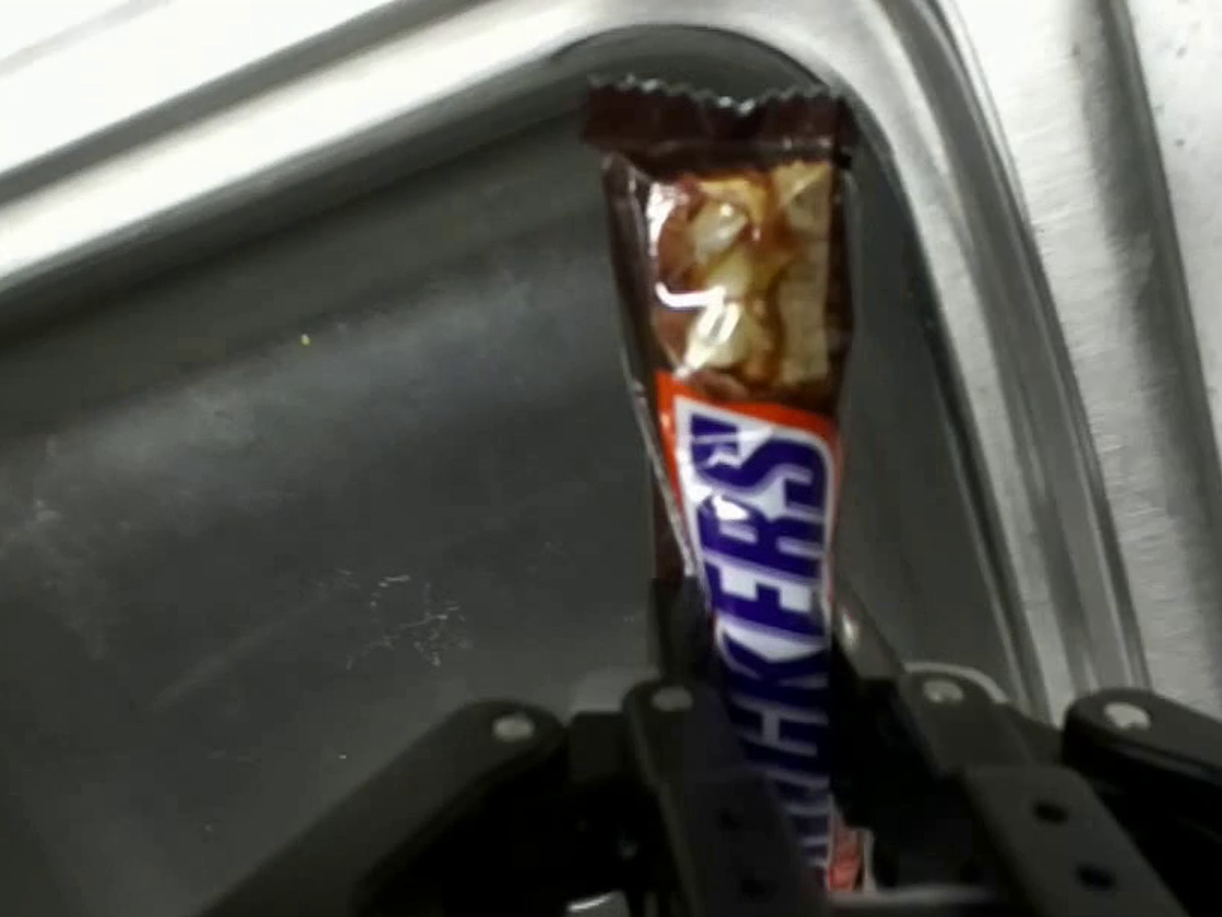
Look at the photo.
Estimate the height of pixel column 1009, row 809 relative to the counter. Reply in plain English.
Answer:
Pixel column 1009, row 809 is 0.163 m above the counter.
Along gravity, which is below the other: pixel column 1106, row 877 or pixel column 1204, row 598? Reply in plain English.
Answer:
Of pixel column 1106, row 877 and pixel column 1204, row 598, pixel column 1204, row 598 is lower.
